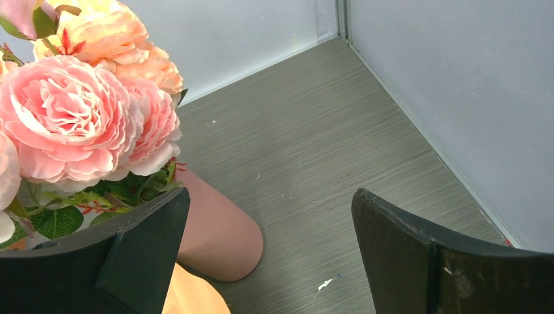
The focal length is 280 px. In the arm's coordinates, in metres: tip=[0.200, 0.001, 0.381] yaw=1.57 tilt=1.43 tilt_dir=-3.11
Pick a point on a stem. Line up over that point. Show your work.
Stem: pixel (45, 39)
Going straight down, the gripper lands at: (332, 288)
Gap right in the picture ≈ -0.119 m
Gap up in the picture ≈ 0.086 m
Picture right, in the arm's axes = (cos(yaw), sin(yaw)) = (cos(1.57), sin(1.57)) = (0.001, 1.000)
Picture up, in the arm's axes = (-sin(yaw), cos(yaw)) = (-1.000, 0.001)
Move = gap right * picture right + gap up * picture up = -0.119 * (0.001, 1.000) + 0.086 * (-1.000, 0.001) = (-0.086, -0.119) m
Goal = tip + move = (0.200, 0.001) + (-0.086, -0.119) = (0.114, -0.118) m
Length of the move = sqrt((-0.086)^2 + (-0.119)^2) = 0.147 m
Lined up to begin with (within 0.02 m)? 0.147 >= 0.02, so no
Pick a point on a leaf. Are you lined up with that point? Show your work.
Leaf: pixel (64, 222)
Going straight down, the gripper lands at: (332, 288)
Gap right in the picture ≈ -0.152 m
Gap up in the picture ≈ 0.003 m
Picture right, in the arm's axes = (cos(yaw), sin(yaw)) = (cos(1.57), sin(1.57)) = (0.001, 1.000)
Picture up, in the arm's axes = (-sin(yaw), cos(yaw)) = (-1.000, 0.001)
Move = gap right * picture right + gap up * picture up = -0.152 * (0.001, 1.000) + 0.003 * (-1.000, 0.001) = (-0.003, -0.152) m
Goal = tip + move = (0.200, 0.001) + (-0.003, -0.152) = (0.197, -0.151) m
Length of the move = sqrt((-0.003)^2 + (-0.152)^2) = 0.152 m
Lined up (within 0.02 m)? 0.152 >= 0.02, so no
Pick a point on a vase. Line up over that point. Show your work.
Vase: pixel (222, 243)
Going straight down, the gripper lands at: (332, 288)
Gap right in the picture ≈ -0.132 m
Gap up in the picture ≈ 0.044 m
Picture right, in the arm's axes = (cos(yaw), sin(yaw)) = (cos(1.57), sin(1.57)) = (0.001, 1.000)
Picture up, in the arm's axes = (-sin(yaw), cos(yaw)) = (-1.000, 0.001)
Move = gap right * picture right + gap up * picture up = -0.132 * (0.001, 1.000) + 0.044 * (-1.000, 0.001) = (-0.044, -0.132) m
Goal = tip + move = (0.200, 0.001) + (-0.044, -0.132) = (0.156, -0.131) m
Length of the move = sqrt((-0.044)^2 + (-0.132)^2) = 0.139 m
Lined up to begin with (within 0.02 m)? 0.139 >= 0.02, so no
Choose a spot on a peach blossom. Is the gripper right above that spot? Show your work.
Peach blossom: pixel (72, 119)
Going straight down, the gripper lands at: (332, 288)
Gap right in the picture ≈ -0.094 m
Gap up in the picture ≈ 0.033 m
Picture right, in the arm's axes = (cos(yaw), sin(yaw)) = (cos(1.57), sin(1.57)) = (0.001, 1.000)
Picture up, in the arm's axes = (-sin(yaw), cos(yaw)) = (-1.000, 0.001)
Move = gap right * picture right + gap up * picture up = -0.094 * (0.001, 1.000) + 0.033 * (-1.000, 0.001) = (-0.033, -0.094) m
Goal = tip + move = (0.200, 0.001) + (-0.033, -0.094) = (0.167, -0.093) m
Length of the move = sqrt((-0.033)^2 + (-0.094)^2) = 0.100 m
Lined up (within 0.02 m)? 0.100 >= 0.02, so no
